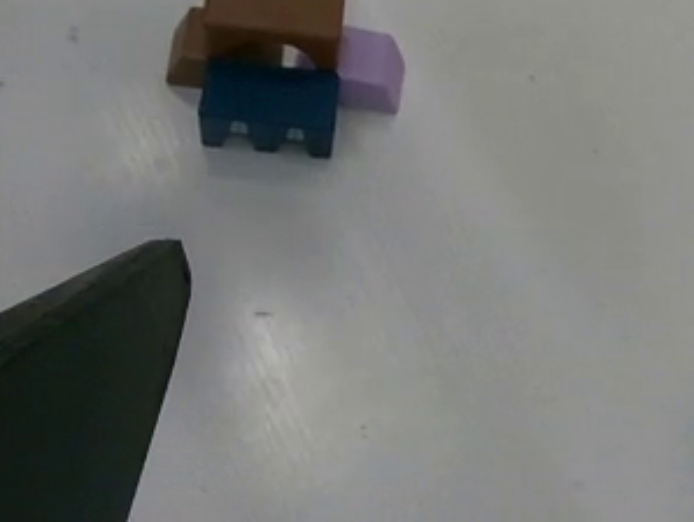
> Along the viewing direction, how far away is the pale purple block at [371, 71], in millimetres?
approximately 421 mm
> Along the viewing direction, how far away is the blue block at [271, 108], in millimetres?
approximately 405 mm
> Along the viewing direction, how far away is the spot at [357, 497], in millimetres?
approximately 380 mm
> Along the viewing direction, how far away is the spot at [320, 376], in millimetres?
approximately 396 mm
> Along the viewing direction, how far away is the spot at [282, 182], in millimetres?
approximately 424 mm
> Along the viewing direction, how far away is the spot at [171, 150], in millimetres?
approximately 427 mm
